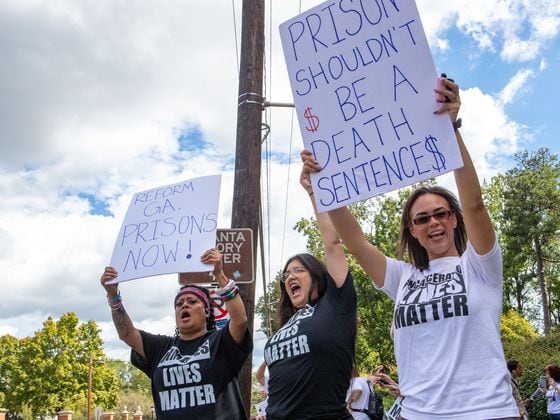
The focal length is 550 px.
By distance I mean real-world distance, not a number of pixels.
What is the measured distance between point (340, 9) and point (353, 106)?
56 centimetres

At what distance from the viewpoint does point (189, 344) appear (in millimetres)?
3380

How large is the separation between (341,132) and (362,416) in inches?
123

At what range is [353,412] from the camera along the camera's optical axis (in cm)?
486

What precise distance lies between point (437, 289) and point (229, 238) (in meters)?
3.11

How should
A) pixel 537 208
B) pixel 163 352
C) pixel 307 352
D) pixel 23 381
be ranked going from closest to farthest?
pixel 307 352, pixel 163 352, pixel 537 208, pixel 23 381

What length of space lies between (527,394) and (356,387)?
37.6 feet

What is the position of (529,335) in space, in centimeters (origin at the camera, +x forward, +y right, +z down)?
(3097, 1406, 707)

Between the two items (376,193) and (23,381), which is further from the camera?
(23,381)

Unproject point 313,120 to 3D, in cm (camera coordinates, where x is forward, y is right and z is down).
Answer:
(270, 16, -44)

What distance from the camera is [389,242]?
26285 millimetres

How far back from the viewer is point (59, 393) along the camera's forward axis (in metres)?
46.0

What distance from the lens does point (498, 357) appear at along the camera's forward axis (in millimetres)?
1998

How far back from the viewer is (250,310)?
16.7 feet

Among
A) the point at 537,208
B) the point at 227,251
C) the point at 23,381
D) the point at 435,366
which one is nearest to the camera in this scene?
the point at 435,366

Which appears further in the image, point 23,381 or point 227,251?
point 23,381

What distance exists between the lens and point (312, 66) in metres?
2.81

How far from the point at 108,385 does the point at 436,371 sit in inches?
2104

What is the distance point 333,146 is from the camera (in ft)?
8.57

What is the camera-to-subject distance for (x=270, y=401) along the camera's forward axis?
2.92 m

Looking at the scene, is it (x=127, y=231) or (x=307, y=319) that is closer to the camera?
(x=307, y=319)

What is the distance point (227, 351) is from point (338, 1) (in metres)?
2.03

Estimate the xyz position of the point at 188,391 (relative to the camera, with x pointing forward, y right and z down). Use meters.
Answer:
(3.13, -0.52, 1.03)
